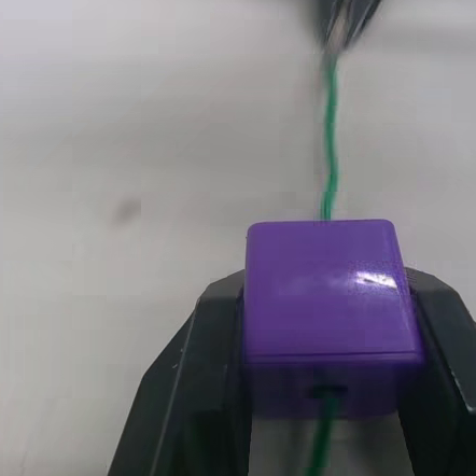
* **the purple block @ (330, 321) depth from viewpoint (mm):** 69
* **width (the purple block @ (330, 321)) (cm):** 3
